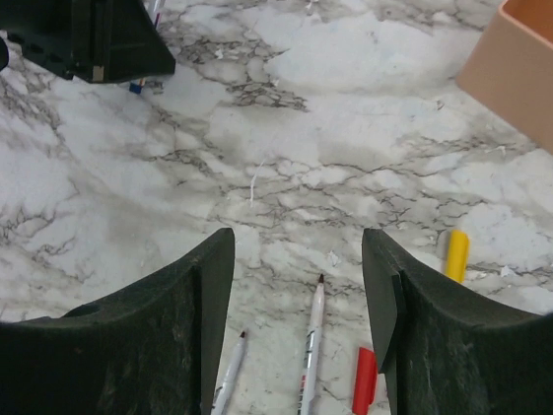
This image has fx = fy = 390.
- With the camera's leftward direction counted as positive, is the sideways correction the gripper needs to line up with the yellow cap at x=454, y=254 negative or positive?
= negative
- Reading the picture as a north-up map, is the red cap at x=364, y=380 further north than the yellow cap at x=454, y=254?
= no
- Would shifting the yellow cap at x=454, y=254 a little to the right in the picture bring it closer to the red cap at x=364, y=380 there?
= no
